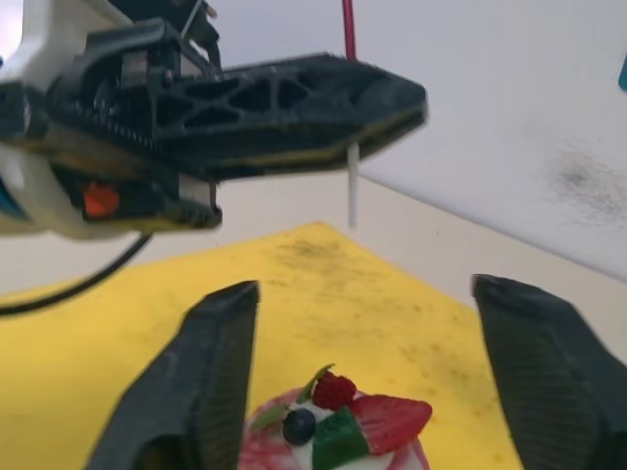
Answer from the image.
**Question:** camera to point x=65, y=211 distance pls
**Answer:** It's about 131mm away.

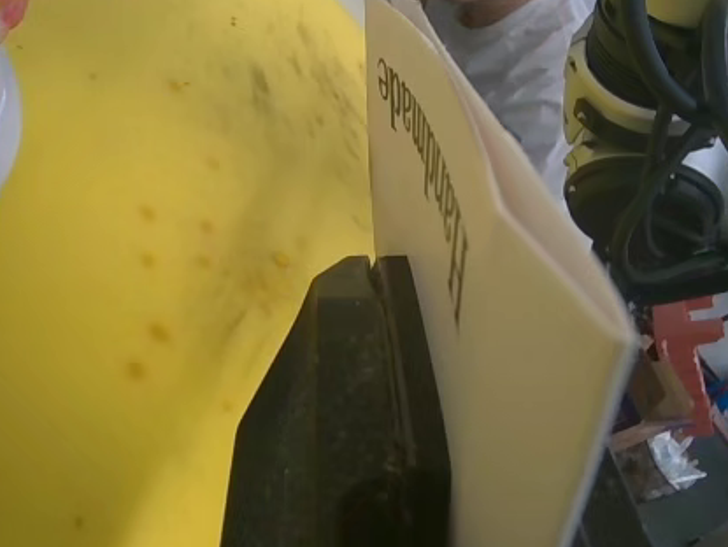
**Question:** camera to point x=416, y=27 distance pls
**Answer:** It's about 84mm away.

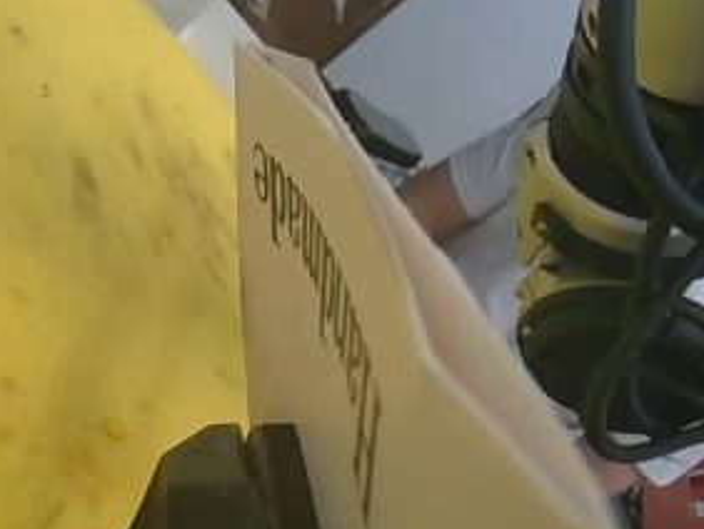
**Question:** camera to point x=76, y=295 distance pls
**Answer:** It's about 272mm away.

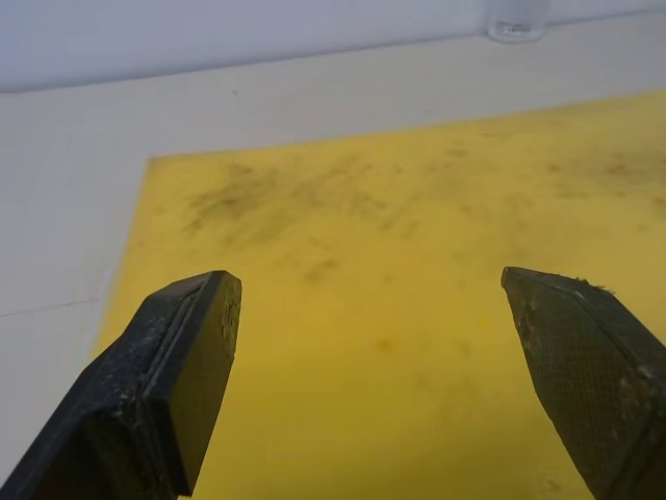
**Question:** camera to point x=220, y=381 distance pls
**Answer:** It's about 82mm away.

